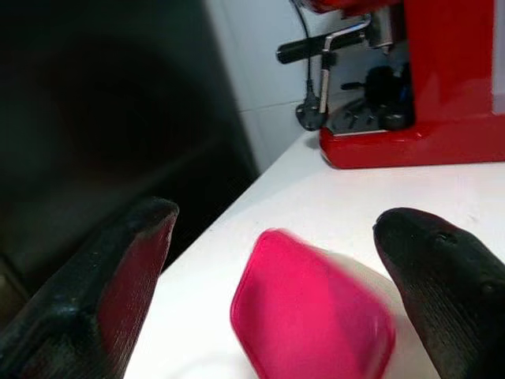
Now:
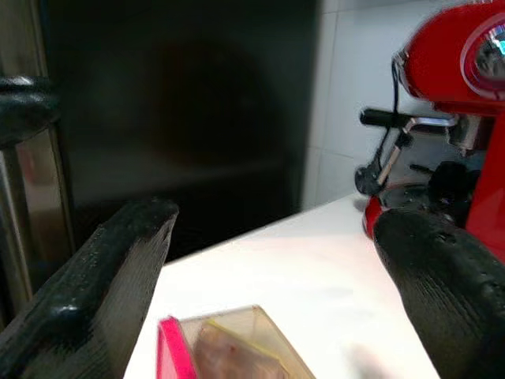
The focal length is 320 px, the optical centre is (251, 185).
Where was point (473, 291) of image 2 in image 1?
on the gripper
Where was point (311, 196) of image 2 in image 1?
[263, 156]
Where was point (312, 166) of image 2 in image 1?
[252, 127]
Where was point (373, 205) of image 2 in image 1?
[325, 137]
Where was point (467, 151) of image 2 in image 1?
[389, 46]
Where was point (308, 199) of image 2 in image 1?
[261, 160]
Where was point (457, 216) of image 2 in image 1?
[405, 113]
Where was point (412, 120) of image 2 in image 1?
[328, 38]
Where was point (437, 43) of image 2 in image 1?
out of view
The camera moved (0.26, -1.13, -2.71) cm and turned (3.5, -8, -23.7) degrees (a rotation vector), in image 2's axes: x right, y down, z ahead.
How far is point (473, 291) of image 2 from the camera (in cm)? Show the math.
Match in image 1: it moves with the camera, so can't triangulate
Depth by eye ≈ 6.0 cm
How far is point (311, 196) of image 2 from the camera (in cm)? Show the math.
Match in image 1: (263, 156)
Lens distortion: small
Without the rotation = (263, 156) rotated by (-3.5, 8, 23.7) degrees = (314, 191)
Shift in y = 191 − 196 = -5 px, too small to triangulate
Depth by eye ≈ 80.4 cm
